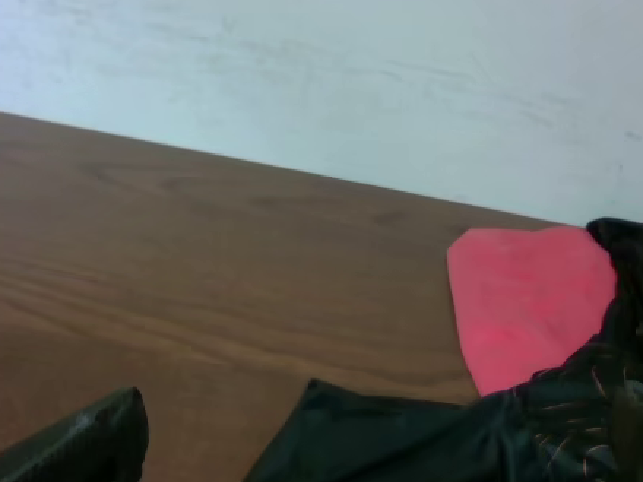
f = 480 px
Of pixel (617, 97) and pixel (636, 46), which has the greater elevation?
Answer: It's pixel (636, 46).
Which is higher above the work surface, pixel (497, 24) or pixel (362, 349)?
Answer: Pixel (497, 24) is higher.
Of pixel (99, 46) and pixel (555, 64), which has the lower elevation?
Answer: Pixel (99, 46) is lower.
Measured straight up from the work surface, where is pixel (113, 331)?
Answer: Its height is 0.0 cm.
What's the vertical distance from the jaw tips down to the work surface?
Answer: The drop is 16.4 cm.
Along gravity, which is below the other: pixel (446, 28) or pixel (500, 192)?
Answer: It's pixel (500, 192).
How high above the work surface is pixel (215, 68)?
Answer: Its height is 10.5 cm.
